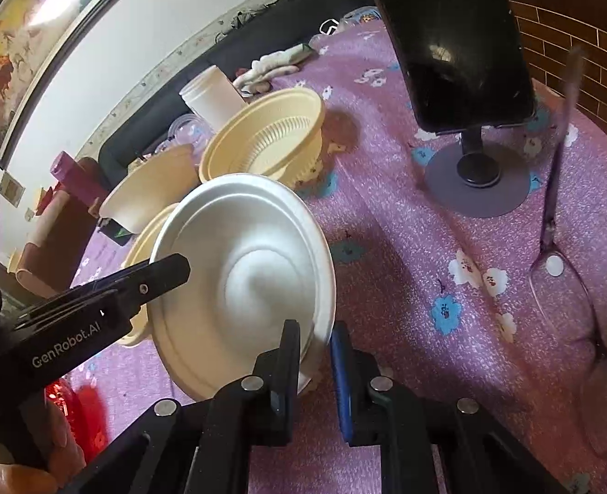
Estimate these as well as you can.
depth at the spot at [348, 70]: 34.7 centimeters.
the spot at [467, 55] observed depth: 10.6 centimeters.
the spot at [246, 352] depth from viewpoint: 16.2 centimeters.
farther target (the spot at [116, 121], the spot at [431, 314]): The spot at [116, 121].
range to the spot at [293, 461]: 13.0 centimeters.
